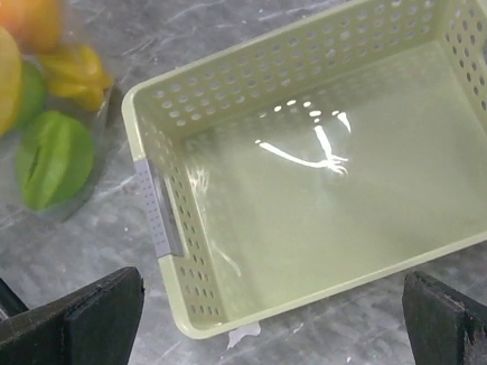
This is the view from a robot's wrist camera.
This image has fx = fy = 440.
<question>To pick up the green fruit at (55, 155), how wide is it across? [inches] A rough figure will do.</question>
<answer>3 in</answer>
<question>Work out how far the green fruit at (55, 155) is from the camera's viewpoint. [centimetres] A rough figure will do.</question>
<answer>39 cm</answer>
